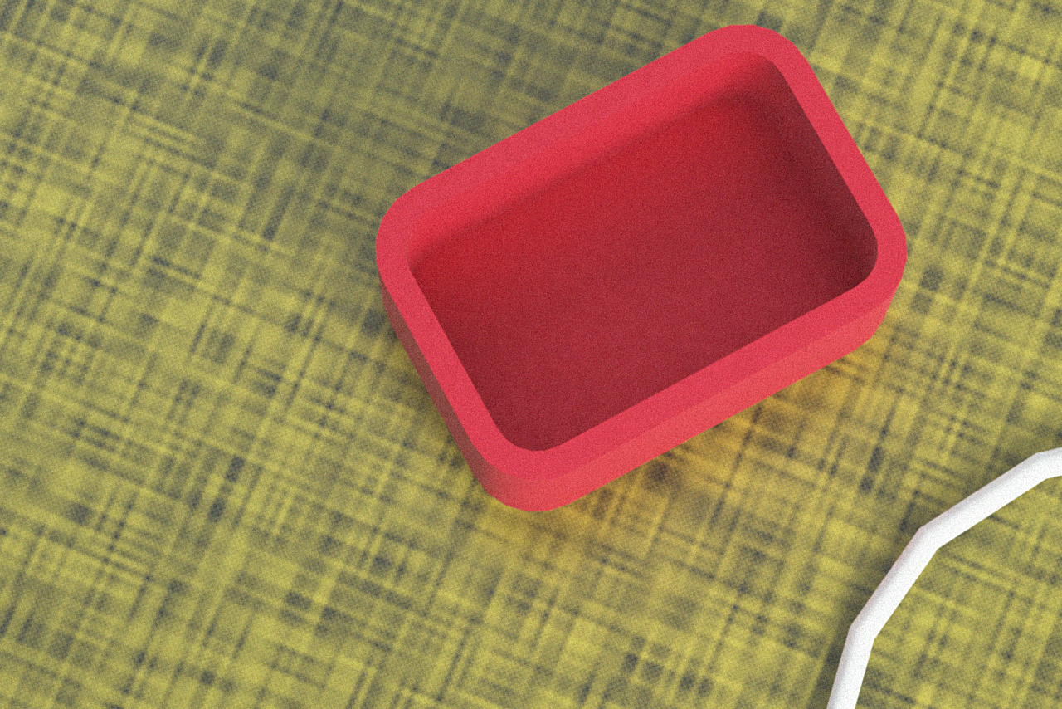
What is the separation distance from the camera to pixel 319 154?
29.99 inches

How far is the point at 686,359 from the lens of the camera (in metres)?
0.749

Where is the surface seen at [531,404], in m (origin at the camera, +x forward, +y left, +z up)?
(0.747, 0.000, -0.011)

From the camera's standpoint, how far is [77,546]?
743mm

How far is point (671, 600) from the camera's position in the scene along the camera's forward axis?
741mm

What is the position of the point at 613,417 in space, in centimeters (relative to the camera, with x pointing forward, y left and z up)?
(71.3, -1.7, -1.3)

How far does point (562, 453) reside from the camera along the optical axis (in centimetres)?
71.1

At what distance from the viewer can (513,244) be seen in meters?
0.754

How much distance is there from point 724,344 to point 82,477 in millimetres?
138

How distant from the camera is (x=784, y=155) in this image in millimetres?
759

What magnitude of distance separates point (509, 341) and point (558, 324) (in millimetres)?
11

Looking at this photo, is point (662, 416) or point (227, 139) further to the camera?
point (227, 139)

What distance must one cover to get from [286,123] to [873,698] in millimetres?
174

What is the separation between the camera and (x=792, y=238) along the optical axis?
2.477 ft

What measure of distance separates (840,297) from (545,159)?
68 mm

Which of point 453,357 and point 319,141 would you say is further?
point 319,141
